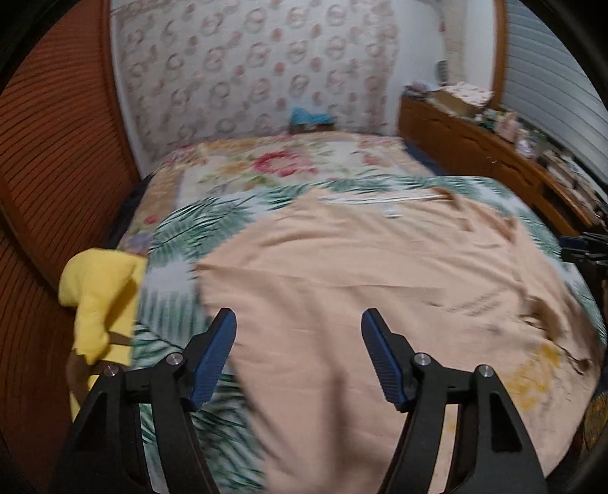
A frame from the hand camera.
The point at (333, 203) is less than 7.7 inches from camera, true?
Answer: no
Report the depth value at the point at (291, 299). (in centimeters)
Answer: 19.0 centimeters
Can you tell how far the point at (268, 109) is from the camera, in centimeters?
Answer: 164.8 centimeters
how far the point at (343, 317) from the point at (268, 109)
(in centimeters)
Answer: 194.6 centimeters
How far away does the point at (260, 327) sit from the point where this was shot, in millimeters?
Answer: 173 millimeters
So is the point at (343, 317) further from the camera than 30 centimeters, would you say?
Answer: no
